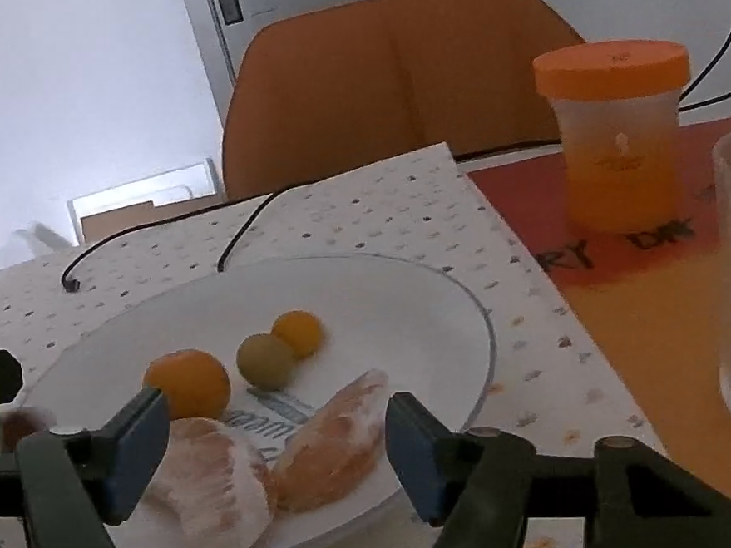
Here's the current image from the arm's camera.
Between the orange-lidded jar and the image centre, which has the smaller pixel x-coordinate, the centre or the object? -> the centre
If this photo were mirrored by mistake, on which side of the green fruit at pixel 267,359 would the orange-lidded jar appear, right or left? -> left
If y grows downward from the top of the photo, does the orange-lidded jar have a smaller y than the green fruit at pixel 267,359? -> yes
